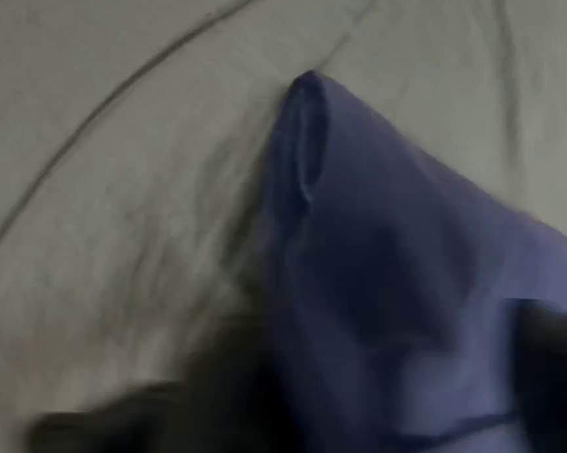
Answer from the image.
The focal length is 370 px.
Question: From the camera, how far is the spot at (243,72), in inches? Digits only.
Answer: 4.3

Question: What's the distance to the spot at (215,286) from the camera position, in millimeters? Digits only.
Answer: 104

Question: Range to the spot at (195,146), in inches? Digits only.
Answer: 4.1

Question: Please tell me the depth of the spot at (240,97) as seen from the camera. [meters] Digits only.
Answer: 0.109

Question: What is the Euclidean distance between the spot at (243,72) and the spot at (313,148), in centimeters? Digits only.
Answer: 3.2

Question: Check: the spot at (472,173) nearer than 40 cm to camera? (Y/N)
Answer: Y

